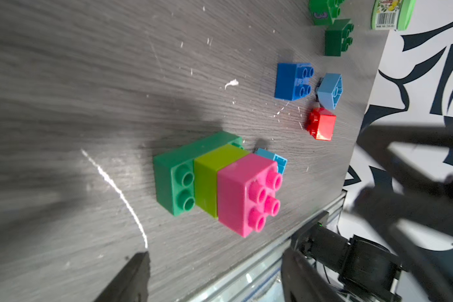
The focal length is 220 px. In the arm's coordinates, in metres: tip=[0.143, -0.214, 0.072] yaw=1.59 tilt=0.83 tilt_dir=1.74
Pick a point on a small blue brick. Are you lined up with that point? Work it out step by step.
Small blue brick: at (293, 88)
Going straight down, the gripper lands at: (140, 204)
Offset right in the image ≈ 0.151 m
Offset up in the image ≈ 0.052 m
Image right, in the arm's axes = (cos(yaw), sin(yaw)) = (cos(1.59), sin(1.59)) = (-0.019, 1.000)
Image up, in the arm's axes = (-sin(yaw), cos(yaw)) = (-1.000, -0.019)
Move = offset right × image right + offset up × image up = 0.151 × (-0.019, 1.000) + 0.052 × (-1.000, -0.019) = (-0.055, 0.150) m
Goal = tip + move = (0.143, -0.214) + (-0.055, 0.150) = (0.088, -0.064) m
Distance to move = √((-0.055)² + 0.150²) = 0.160 m
Lined up (within 0.02 m)? 0.160 ≥ 0.02, so no
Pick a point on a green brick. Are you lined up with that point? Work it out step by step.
Green brick: at (210, 162)
Going straight down, the gripper lands at: (140, 204)
Offset right in the image ≈ 0.030 m
Offset up in the image ≈ 0.025 m
Image right, in the arm's axes = (cos(yaw), sin(yaw)) = (cos(1.59), sin(1.59)) = (-0.019, 1.000)
Image up, in the arm's axes = (-sin(yaw), cos(yaw)) = (-1.000, -0.019)
Move = offset right × image right + offset up × image up = 0.030 × (-0.019, 1.000) + 0.025 × (-1.000, -0.019) = (-0.026, 0.030) m
Goal = tip + move = (0.143, -0.214) + (-0.026, 0.030) = (0.117, -0.184) m
Distance to move = √((-0.026)² + 0.030²) = 0.040 m
Lined up (within 0.02 m)? 0.040 ≥ 0.02, so no
